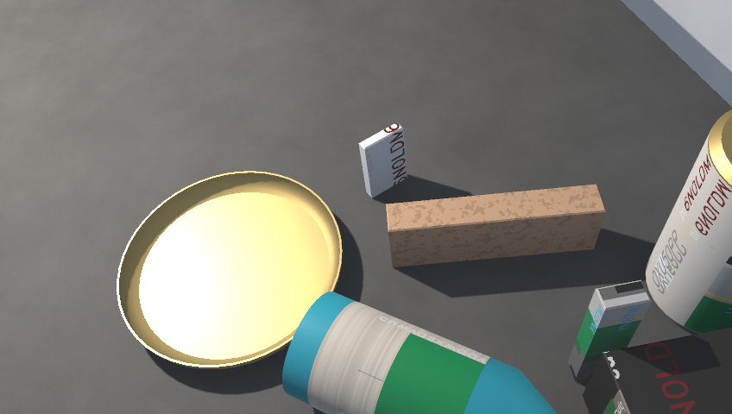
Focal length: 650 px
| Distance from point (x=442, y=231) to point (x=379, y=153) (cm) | 7 cm |
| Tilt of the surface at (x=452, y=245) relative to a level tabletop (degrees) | 90° |
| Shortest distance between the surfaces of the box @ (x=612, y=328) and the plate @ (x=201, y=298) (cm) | 14 cm |
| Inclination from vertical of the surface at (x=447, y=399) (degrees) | 75° |
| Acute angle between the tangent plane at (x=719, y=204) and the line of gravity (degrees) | 0° |
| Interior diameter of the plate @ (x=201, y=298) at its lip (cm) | 14 cm |
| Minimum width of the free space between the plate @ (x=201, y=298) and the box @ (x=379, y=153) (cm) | 3 cm |
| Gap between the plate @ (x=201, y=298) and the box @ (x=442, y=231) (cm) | 3 cm |
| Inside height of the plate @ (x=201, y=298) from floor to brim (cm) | 1 cm |
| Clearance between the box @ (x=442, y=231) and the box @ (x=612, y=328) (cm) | 7 cm |
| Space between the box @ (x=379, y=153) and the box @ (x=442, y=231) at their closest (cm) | 4 cm |
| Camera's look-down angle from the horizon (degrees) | 53° |
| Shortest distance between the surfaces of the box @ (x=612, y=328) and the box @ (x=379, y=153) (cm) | 16 cm |
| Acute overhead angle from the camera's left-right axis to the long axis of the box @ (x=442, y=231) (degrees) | 3° |
